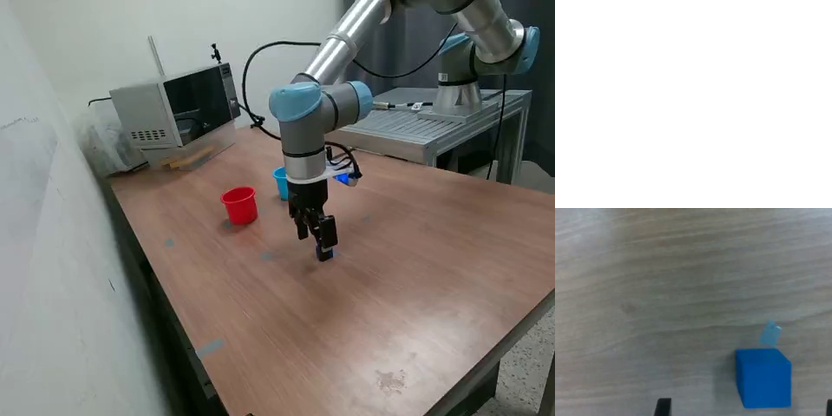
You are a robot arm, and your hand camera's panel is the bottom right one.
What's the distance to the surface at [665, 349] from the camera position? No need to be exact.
~17 centimeters.

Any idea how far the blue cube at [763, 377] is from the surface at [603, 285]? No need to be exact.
~11 centimeters.

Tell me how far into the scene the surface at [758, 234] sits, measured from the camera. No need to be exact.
~15 centimeters.

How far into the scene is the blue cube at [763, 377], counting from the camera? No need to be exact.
~14 centimeters.

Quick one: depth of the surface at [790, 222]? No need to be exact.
~15 centimeters.

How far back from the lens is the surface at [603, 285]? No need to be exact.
~16 centimeters.

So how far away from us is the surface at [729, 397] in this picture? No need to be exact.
~17 centimeters.

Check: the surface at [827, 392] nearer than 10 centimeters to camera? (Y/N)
N.

